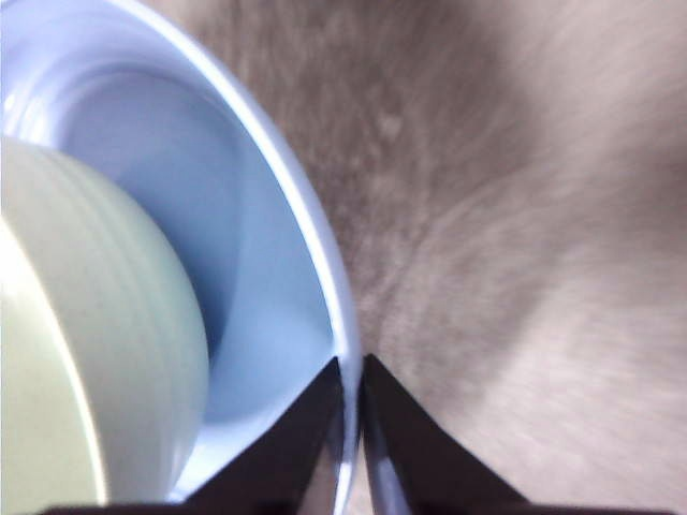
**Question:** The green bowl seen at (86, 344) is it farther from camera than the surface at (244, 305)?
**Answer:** Nope

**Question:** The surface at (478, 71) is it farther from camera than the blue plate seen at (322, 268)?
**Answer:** Yep

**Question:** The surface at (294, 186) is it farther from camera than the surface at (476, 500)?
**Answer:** Yep

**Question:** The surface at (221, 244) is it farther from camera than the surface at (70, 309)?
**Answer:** Yep

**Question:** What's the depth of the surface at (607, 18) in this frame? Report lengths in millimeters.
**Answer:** 131 millimetres

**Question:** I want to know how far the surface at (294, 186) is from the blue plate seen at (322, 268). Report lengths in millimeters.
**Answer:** 19 millimetres

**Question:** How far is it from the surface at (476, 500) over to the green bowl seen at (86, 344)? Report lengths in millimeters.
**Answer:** 79 millimetres

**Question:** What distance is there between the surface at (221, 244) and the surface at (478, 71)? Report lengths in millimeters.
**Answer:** 96 millimetres

